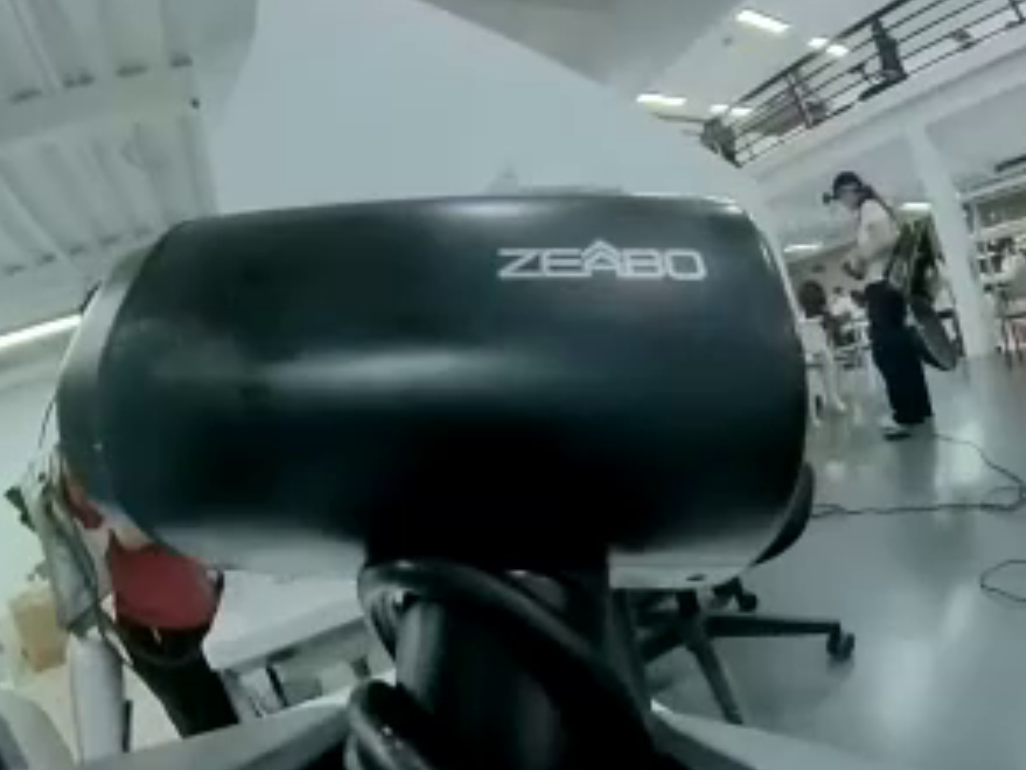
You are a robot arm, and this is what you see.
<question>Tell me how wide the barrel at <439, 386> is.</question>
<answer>6.5 cm.</answer>
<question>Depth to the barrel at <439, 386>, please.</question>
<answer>8.3 cm.</answer>
